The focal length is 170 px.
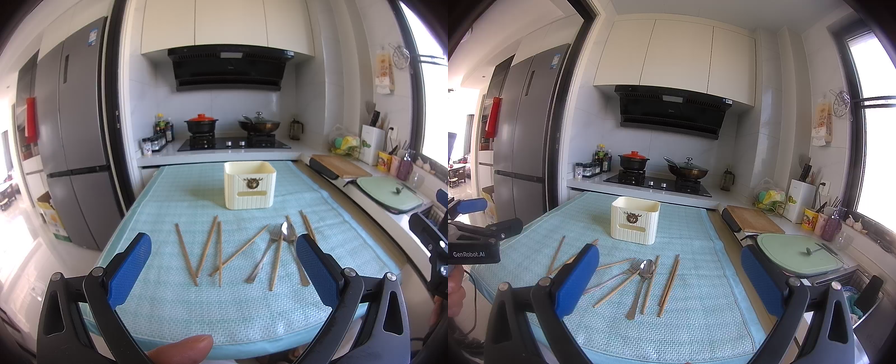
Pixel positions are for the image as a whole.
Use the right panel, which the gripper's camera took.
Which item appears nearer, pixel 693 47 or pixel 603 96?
pixel 693 47

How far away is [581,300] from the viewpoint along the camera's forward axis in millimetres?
287

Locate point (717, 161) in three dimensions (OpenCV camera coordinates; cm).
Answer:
(44.3, -29.7, 154.9)

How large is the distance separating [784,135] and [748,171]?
1.258ft

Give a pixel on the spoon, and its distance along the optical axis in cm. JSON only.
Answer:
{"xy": [642, 283], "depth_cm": 39.1}

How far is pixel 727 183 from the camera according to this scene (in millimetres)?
1462

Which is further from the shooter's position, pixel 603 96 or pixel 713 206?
pixel 603 96

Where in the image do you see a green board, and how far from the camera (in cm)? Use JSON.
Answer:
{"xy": [795, 253], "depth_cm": 44.8}

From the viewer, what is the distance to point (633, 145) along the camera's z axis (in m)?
1.534

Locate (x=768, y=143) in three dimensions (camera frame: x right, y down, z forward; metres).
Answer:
(0.695, -0.353, 1.030)

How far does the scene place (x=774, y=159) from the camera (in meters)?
1.052

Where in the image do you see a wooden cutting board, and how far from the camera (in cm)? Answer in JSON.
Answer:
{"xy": [753, 221], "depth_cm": 71.6}

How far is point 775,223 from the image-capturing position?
0.793m

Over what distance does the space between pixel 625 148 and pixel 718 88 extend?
969 millimetres

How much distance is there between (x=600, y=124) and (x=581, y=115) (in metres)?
0.374

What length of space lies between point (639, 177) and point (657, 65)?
88.2cm

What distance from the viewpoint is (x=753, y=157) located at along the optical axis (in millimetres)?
1077

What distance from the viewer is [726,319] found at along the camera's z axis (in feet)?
0.961

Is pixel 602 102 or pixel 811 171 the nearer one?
pixel 811 171

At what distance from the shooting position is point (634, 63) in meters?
1.017
